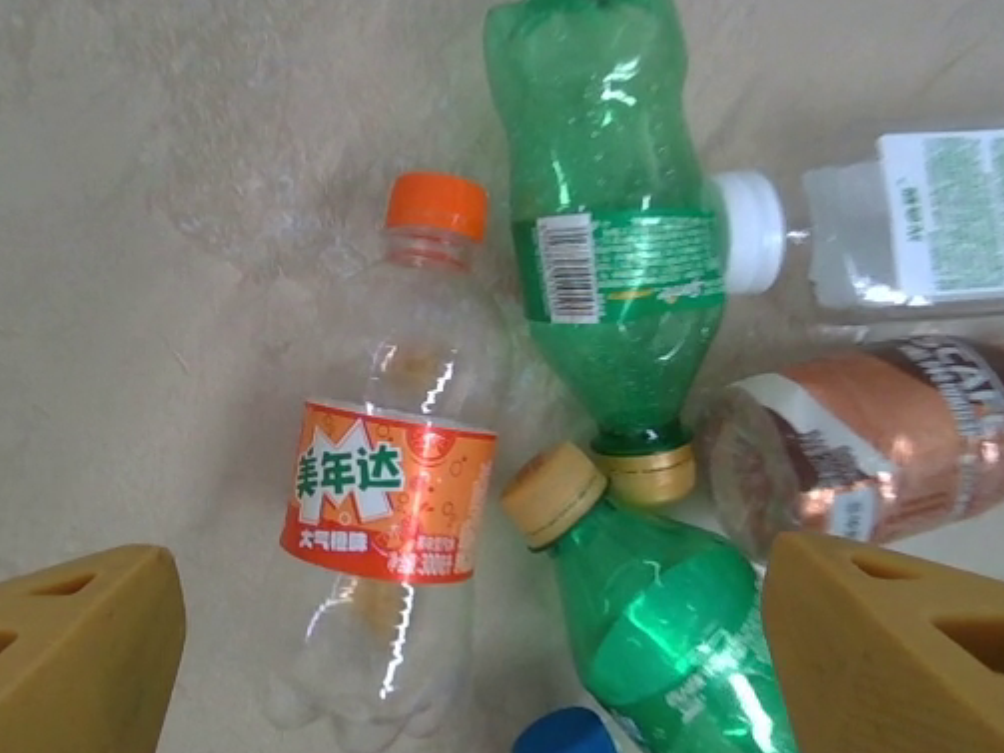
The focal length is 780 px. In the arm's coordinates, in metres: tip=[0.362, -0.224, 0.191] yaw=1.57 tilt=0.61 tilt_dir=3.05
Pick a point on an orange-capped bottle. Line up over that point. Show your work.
Orange-capped bottle: at (394, 494)
Where the gripper would land: (437, 479)
Error right in the picture: about -0.011 m
Error up in the picture: about -0.004 m
Picture right, in the arm's axes = (cos(yaw), sin(yaw)) = (cos(1.57), sin(1.57)) = (0.001, 1.000)
Picture up, in the arm's axes = (-sin(yaw), cos(yaw)) = (-1.000, 0.001)
Move = error right * picture right + error up * picture up = -0.011 * (0.001, 1.000) + (-0.004) * (-1.000, 0.001) = (0.004, -0.011) m
Target = tip + move = (0.362, -0.224) + (0.004, -0.011) = (0.366, -0.235) m
Length of the move = sqrt(0.004^2 + (-0.011)^2) = 0.012 m
Lined up before moving (within 0.02 m)? 0.012 < 0.02, so yes
